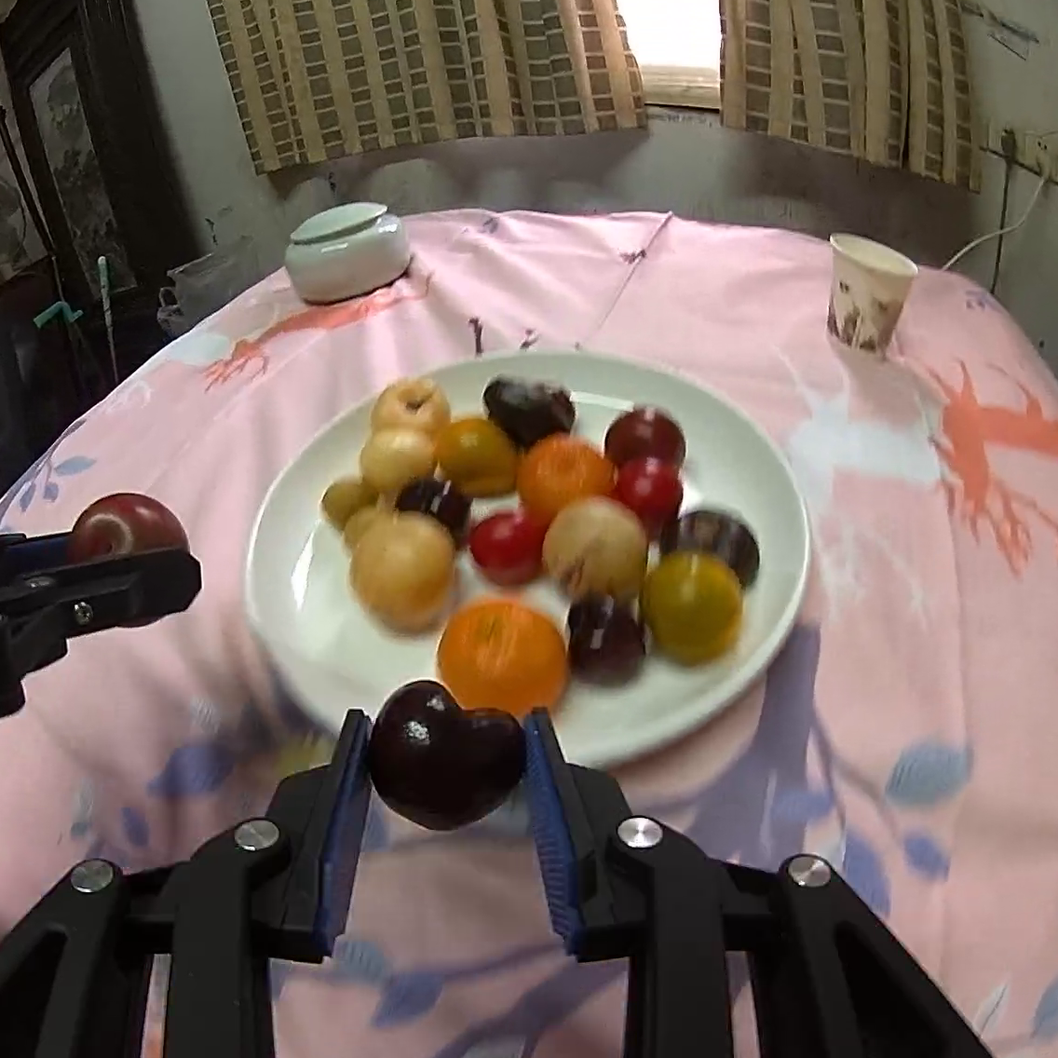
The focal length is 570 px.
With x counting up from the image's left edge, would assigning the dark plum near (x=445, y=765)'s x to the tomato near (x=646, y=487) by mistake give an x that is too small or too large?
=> too small
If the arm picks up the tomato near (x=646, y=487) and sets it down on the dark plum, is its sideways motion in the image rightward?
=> no
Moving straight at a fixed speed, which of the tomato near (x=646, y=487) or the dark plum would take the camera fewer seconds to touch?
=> the dark plum
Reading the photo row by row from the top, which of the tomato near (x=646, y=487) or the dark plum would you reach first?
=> the tomato
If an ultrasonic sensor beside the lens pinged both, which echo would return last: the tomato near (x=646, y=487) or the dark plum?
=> the tomato
